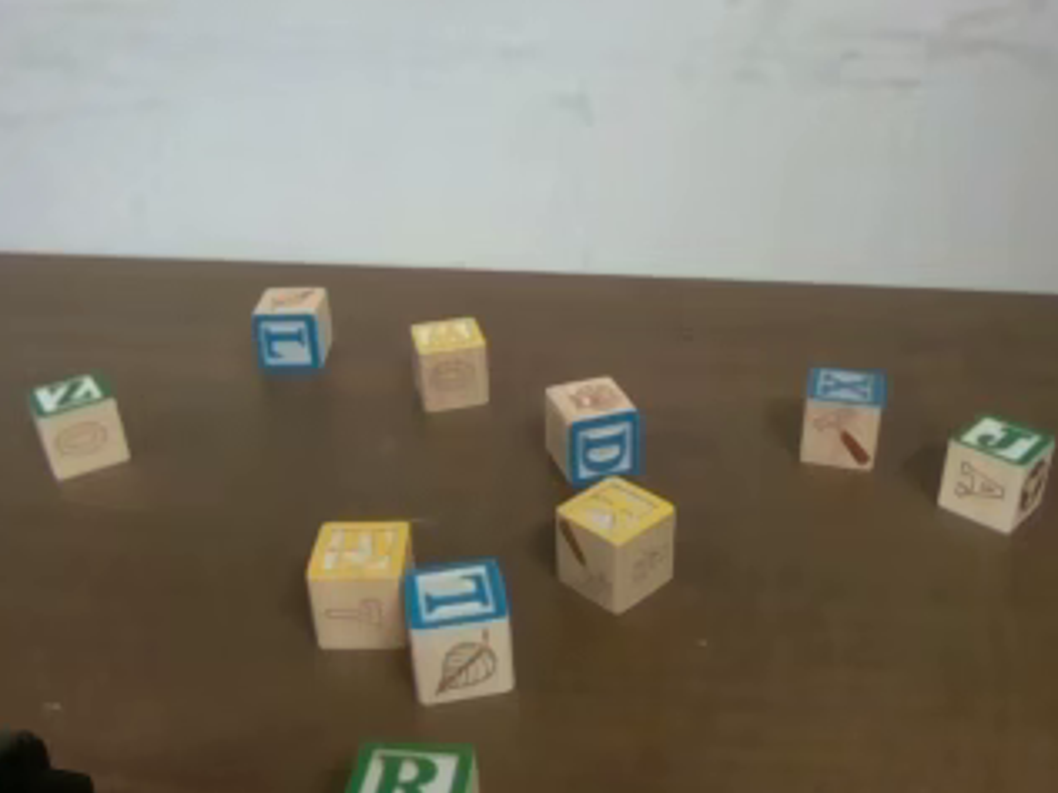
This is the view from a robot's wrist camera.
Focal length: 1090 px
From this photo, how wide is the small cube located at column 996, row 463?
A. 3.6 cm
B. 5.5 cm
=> A
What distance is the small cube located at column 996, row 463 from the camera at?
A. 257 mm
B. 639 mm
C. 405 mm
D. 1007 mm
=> C
